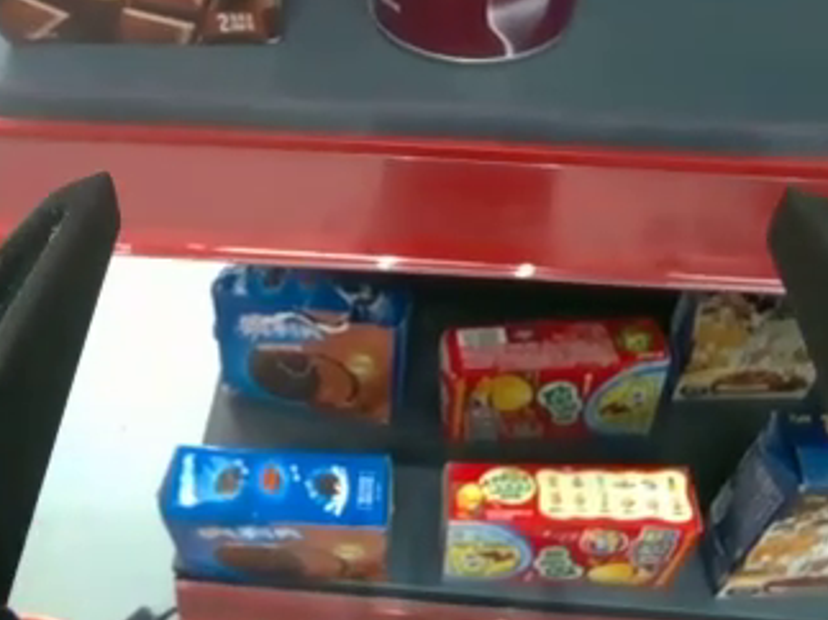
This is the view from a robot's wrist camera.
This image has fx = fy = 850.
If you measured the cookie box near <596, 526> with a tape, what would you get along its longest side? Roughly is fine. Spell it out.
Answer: fifteen centimetres
